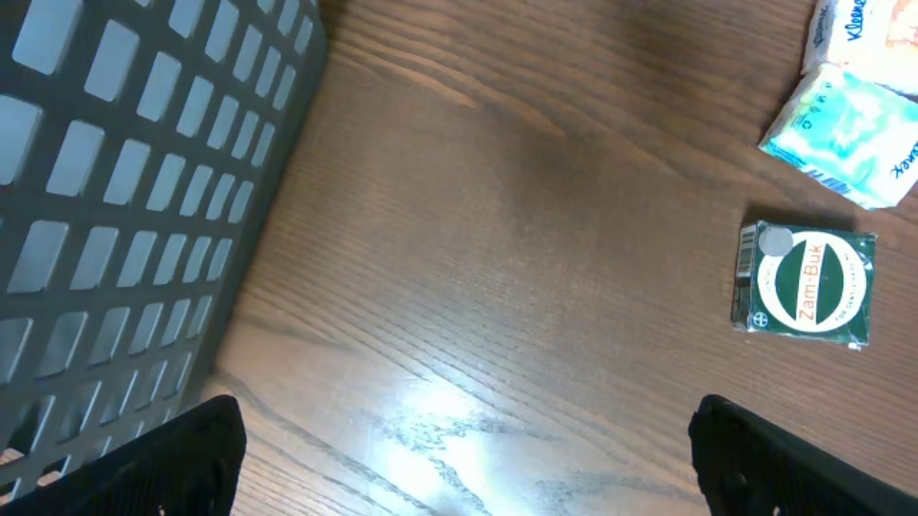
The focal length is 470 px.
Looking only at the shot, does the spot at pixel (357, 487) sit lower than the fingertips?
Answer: yes
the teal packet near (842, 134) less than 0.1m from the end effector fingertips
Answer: no
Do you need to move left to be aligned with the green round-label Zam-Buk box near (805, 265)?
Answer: no
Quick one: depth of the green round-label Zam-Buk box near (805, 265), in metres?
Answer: 0.257
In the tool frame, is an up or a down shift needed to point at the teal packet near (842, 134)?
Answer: up
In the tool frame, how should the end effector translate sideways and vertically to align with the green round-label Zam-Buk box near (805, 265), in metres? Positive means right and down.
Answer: (0.192, 0.044)
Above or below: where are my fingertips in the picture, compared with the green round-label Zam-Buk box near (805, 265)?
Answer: below
